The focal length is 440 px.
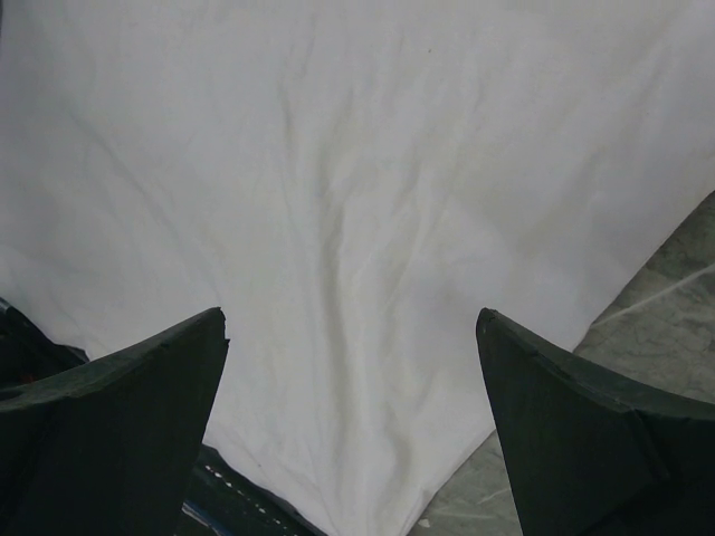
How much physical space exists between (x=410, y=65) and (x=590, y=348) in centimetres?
18.5

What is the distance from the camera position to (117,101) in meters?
0.310

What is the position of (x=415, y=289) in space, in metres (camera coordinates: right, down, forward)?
(0.030, 0.015, 0.270)

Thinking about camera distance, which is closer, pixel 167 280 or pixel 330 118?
pixel 330 118

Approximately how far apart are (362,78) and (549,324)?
0.172m

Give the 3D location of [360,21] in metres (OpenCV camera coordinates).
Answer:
(-0.003, -0.131, 0.235)

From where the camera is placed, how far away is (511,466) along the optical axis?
0.115 m

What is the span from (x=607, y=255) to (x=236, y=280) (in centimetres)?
23.7

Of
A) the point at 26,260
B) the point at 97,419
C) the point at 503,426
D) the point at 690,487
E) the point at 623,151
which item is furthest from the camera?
the point at 26,260

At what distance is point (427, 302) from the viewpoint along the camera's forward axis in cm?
26.9

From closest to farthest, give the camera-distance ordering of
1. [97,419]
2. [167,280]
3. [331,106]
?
[97,419] < [331,106] < [167,280]

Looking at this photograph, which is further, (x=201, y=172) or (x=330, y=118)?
(x=201, y=172)

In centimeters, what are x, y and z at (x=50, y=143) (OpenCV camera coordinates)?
(-25.2, -9.8, 34.8)

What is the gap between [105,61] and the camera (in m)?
0.305

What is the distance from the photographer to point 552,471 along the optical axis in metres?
0.089

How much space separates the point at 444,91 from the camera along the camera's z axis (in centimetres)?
23.0

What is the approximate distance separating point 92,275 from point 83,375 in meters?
0.339

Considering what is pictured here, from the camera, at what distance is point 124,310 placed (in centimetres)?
37.2

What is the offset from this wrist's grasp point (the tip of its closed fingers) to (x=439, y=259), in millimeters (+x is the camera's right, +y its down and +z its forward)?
(48, -22, 109)

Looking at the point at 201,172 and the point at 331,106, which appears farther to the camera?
the point at 201,172

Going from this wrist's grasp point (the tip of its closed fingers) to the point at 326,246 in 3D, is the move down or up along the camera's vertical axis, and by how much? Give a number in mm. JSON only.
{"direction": "up", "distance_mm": 31}

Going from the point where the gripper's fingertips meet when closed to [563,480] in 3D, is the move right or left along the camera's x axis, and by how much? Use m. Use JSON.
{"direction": "right", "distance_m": 0.044}

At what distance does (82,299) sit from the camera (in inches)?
15.31

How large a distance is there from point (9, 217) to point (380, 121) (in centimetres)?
36.4

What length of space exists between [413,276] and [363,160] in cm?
7.5

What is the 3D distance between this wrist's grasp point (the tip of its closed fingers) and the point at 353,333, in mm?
146

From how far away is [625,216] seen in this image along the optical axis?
208 mm
